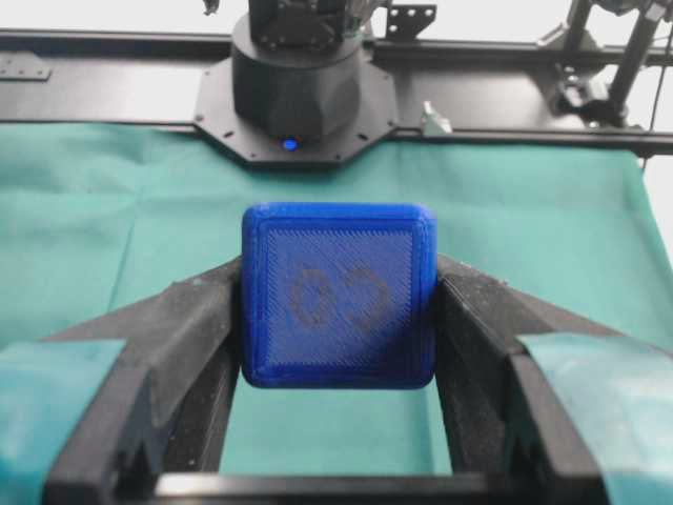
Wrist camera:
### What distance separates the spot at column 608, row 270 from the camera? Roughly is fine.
Its depth is about 55 cm.

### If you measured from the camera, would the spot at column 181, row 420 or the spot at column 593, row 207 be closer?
The closer one is the spot at column 181, row 420.

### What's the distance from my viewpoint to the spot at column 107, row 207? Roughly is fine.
58 cm, roughly.

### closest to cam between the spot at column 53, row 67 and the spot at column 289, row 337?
The spot at column 289, row 337 is nearer.

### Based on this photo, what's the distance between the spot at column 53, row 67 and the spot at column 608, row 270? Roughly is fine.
Best guess: 60 cm.

